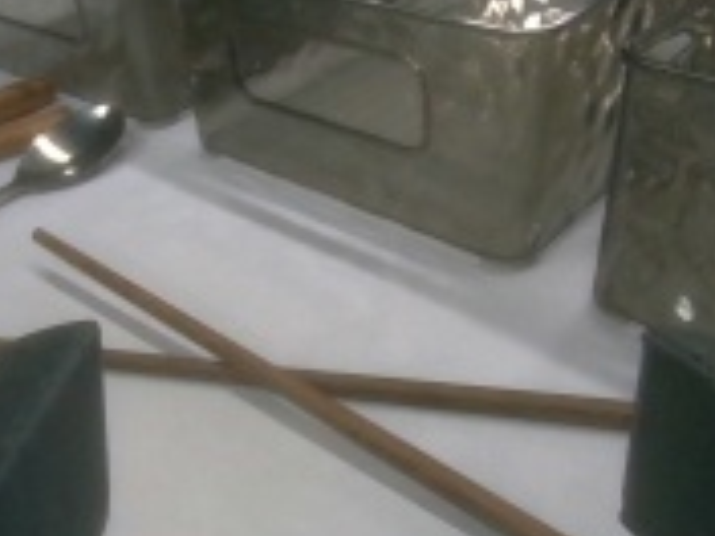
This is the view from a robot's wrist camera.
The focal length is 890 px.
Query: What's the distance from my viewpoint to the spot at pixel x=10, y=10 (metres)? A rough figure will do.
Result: Approximately 0.40 m.
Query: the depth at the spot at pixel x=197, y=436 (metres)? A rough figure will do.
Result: Looks like 0.23 m.
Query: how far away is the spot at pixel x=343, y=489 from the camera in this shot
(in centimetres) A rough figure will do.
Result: Somewhere near 21 cm.
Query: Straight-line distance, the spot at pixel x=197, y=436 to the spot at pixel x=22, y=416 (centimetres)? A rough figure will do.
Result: That's roughly 16 cm.
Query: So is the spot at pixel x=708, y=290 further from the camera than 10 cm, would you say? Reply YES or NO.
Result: YES.
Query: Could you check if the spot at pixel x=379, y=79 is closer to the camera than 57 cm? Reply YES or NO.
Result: YES.
